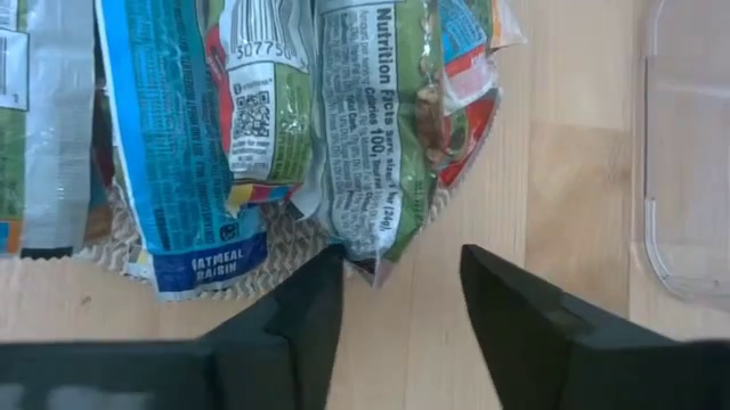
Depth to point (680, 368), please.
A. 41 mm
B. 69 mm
A.
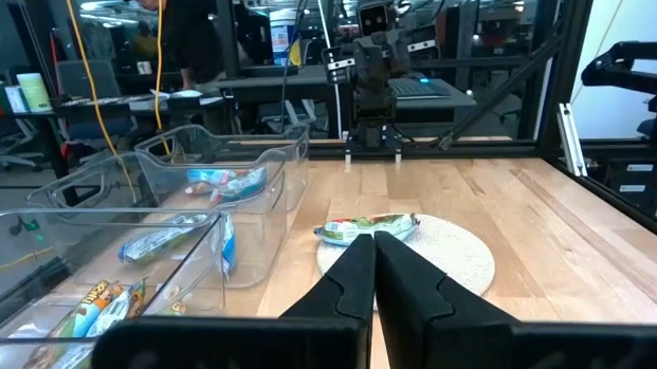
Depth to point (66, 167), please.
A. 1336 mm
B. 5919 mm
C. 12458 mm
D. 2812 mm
D.
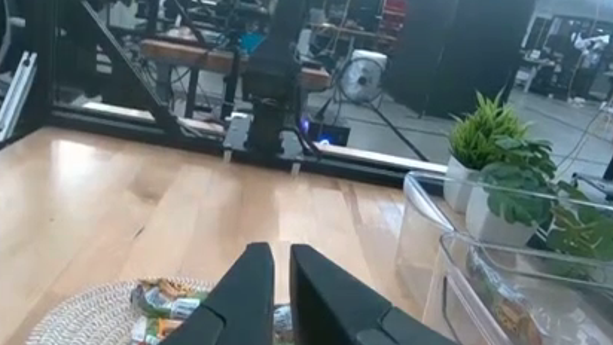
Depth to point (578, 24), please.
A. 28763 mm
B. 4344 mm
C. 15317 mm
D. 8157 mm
B.
